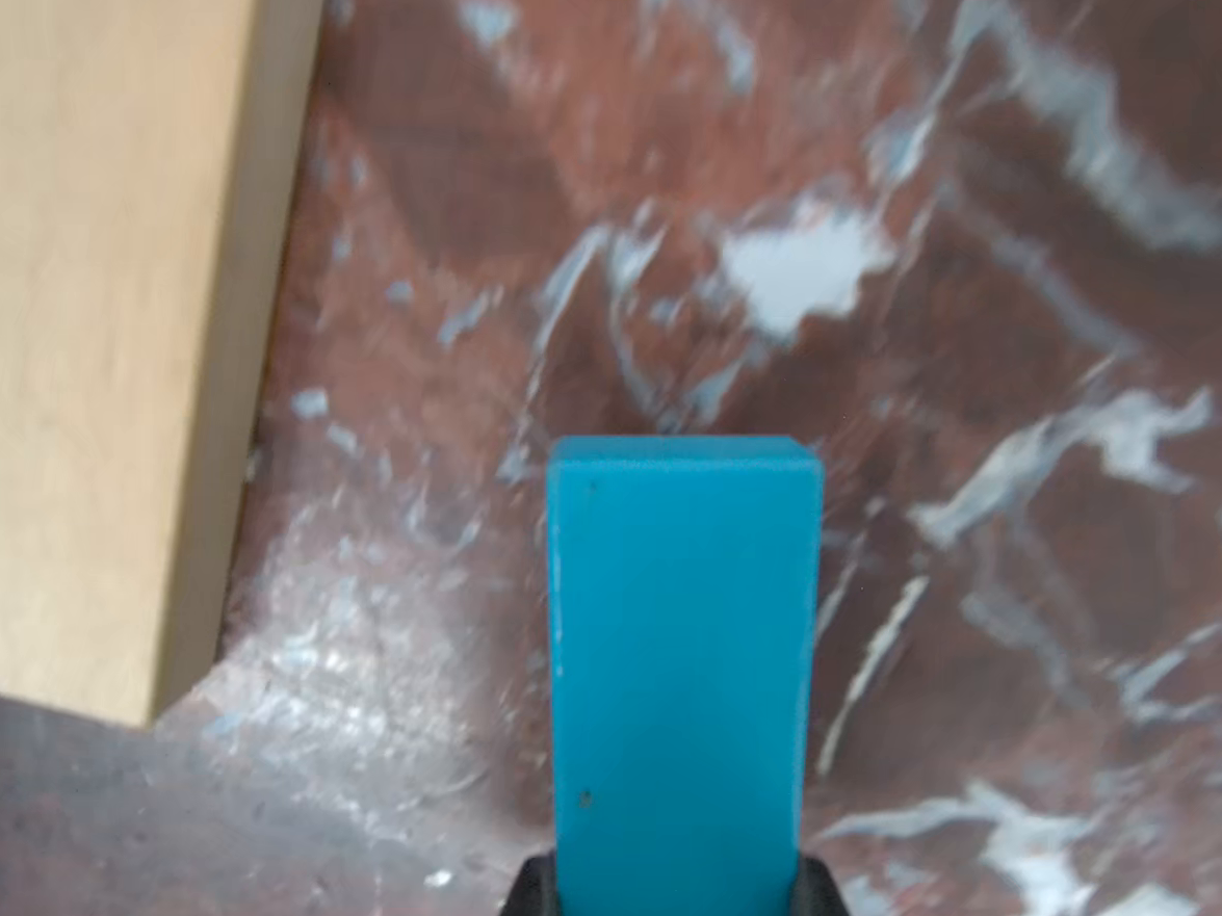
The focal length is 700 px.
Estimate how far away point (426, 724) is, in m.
0.102
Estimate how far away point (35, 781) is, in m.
0.100
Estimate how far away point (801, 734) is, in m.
0.080
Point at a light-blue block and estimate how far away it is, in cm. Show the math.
Pixel: (685, 524)
Edges: (554, 772), (801, 772)
Apparent size = 801 − 554 = 247 px
Physical size ≈ 2.8 cm
Depth = focal length × physical size ÷ apparent size = 700 × 2.8 ÷ 247 = 7.9 cm
